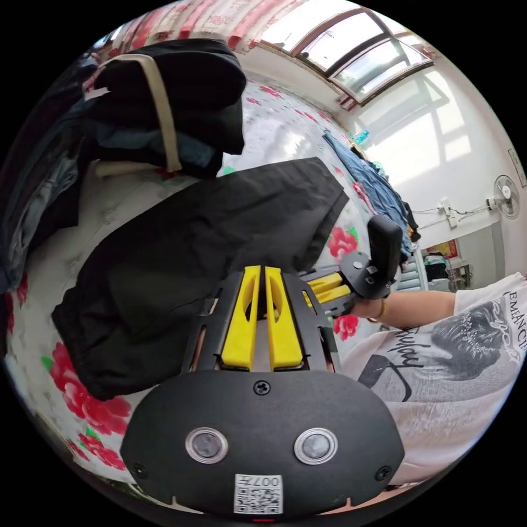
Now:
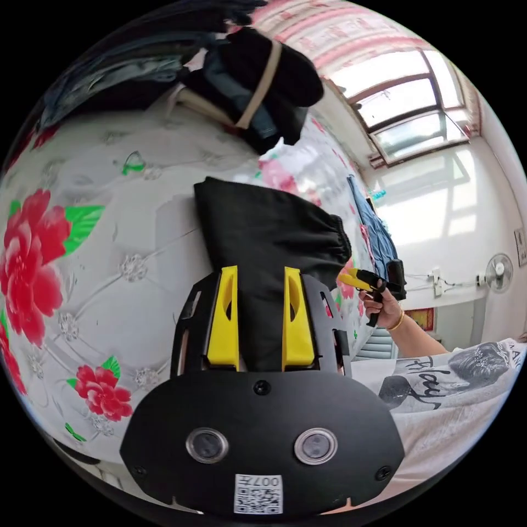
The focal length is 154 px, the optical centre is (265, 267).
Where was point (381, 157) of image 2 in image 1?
[351, 98]
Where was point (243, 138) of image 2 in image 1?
[187, 175]
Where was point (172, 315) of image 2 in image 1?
hidden
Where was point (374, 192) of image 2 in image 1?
[356, 135]
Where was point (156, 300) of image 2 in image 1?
hidden
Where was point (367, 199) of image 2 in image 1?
[352, 148]
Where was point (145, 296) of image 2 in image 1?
hidden
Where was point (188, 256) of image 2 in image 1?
hidden
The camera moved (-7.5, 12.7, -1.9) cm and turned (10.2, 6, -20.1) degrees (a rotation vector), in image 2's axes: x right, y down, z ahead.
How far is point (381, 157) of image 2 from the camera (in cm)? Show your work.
Same point in image 1: (351, 98)
Lens distortion: too large to triangulate
Depth by eye ≈ 145.1 cm
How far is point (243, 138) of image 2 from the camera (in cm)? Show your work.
Same point in image 1: (187, 175)
Lens distortion: too large to triangulate
Depth by eye ≈ 31.5 cm
